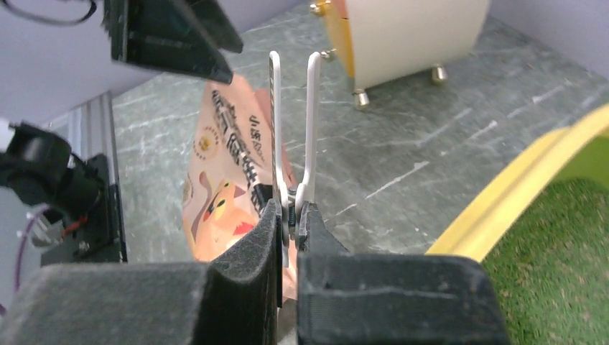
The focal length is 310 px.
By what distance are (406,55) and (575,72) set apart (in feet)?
0.867

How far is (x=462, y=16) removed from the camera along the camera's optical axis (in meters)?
0.359

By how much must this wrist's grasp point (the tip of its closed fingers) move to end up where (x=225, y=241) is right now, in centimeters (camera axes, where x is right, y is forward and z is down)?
(-7.4, 14.4, 4.8)

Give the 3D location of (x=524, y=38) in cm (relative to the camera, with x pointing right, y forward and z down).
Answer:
(34.8, 50.0, -21.5)

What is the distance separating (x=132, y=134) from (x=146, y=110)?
0.198ft

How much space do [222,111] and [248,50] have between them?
39.9cm

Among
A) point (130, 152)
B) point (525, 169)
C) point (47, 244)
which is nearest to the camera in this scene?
point (525, 169)

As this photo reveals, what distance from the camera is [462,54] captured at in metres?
0.426

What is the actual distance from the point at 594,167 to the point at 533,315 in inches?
6.71

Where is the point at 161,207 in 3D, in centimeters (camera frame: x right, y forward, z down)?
(-23.0, 47.8, 5.6)

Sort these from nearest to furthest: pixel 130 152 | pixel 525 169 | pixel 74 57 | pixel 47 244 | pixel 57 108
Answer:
pixel 525 169
pixel 47 244
pixel 130 152
pixel 74 57
pixel 57 108

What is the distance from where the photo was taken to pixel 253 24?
0.713 meters

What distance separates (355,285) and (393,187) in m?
0.390

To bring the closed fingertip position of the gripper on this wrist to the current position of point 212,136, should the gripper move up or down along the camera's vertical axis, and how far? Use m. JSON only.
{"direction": "up", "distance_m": 0.057}

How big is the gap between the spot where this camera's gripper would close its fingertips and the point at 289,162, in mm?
313

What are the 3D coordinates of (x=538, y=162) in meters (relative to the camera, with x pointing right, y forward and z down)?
(0.173, 0.234, -0.006)

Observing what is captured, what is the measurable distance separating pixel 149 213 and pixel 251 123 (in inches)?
9.68

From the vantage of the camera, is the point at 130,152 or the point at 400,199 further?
the point at 130,152

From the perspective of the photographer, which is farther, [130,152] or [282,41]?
[282,41]

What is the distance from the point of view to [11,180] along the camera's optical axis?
38.6 cm

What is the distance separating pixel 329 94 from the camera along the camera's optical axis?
0.531 m

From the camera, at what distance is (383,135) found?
458 millimetres

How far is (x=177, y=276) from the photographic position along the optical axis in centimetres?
3.3

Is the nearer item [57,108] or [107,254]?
[107,254]

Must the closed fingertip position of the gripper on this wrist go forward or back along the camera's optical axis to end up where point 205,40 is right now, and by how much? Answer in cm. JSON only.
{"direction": "forward", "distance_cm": 9.0}

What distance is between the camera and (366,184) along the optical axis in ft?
1.380

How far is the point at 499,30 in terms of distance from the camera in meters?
0.523
